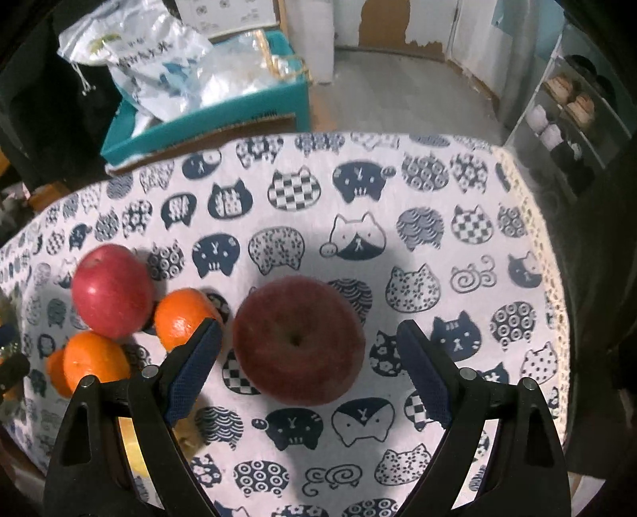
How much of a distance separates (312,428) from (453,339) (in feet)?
0.379

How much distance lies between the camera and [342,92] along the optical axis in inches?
32.48

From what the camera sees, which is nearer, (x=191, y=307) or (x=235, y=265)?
(x=191, y=307)

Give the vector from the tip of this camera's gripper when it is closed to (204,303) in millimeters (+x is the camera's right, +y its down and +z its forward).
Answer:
(-65, -8, 11)

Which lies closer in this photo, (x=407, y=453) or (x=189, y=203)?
(x=407, y=453)

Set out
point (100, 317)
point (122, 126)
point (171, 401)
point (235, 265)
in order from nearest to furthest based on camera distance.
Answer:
1. point (171, 401)
2. point (100, 317)
3. point (235, 265)
4. point (122, 126)

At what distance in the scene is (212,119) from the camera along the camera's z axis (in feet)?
0.953

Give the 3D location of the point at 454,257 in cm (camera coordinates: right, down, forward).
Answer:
(11.2, 0.0, 16.6)

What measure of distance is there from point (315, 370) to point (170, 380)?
0.202 ft

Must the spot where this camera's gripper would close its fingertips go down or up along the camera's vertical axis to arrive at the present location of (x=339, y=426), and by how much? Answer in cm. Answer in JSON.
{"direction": "down", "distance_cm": 7.8}

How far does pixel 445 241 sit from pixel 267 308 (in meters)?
0.144

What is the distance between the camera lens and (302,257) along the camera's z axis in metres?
0.180

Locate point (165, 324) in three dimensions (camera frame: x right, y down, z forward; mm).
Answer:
(-88, 42, 131)

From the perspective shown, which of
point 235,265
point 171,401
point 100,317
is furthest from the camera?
point 235,265

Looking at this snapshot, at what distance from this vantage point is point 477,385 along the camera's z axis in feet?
0.198

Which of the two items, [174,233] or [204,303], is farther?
[174,233]

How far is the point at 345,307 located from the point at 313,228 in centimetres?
8.3

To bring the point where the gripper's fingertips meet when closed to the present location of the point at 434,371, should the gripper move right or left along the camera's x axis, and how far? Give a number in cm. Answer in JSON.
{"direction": "right", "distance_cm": 4.4}

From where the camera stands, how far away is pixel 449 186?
0.171 m

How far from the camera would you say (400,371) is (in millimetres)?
147

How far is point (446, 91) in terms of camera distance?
0.851 m

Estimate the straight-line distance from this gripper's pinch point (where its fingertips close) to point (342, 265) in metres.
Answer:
0.061

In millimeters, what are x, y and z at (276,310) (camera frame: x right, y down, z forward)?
(-14, 25, 112)

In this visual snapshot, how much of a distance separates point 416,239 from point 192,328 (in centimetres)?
16.7

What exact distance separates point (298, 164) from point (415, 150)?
3.84 inches

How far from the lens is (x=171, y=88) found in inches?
11.47

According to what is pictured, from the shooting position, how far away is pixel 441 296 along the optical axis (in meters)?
0.159
